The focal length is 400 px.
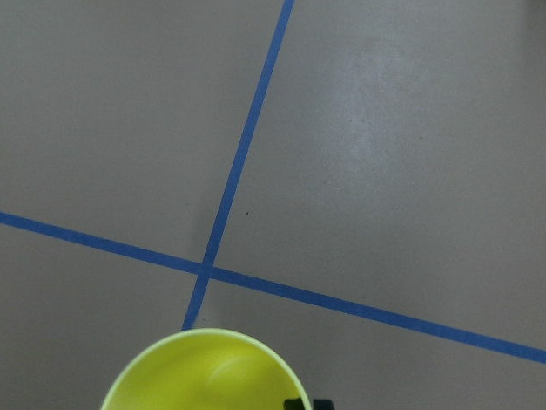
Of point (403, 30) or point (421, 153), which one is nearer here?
point (421, 153)

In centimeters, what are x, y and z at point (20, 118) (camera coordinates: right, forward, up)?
(-24.0, 38.2, 8.2)

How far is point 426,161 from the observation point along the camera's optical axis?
0.36 metres

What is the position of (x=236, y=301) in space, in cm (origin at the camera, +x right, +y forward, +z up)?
(-3.0, 33.6, -8.0)

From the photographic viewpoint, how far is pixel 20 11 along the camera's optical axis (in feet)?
1.36

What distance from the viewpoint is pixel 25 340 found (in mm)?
329

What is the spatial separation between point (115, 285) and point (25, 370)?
94 mm

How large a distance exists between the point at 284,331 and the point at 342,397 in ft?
0.22

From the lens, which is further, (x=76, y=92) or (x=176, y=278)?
(x=76, y=92)

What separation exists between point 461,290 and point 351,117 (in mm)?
181

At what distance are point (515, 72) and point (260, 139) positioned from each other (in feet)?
0.84

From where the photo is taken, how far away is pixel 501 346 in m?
0.32

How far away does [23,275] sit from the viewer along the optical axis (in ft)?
1.12

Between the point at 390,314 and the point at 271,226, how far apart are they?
0.405 feet

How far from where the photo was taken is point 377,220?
0.35 m

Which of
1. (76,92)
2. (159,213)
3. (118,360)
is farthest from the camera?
(76,92)

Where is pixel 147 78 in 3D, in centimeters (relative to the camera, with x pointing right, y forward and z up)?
(-12.2, 39.1, 12.3)

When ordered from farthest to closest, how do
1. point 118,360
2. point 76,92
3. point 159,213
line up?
point 76,92 → point 159,213 → point 118,360

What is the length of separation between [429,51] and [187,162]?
10.21 inches

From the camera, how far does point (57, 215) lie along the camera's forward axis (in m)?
0.36

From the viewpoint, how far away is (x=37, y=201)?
1.181 feet

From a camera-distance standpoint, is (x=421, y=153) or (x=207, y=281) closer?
(x=207, y=281)

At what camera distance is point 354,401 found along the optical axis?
315 mm
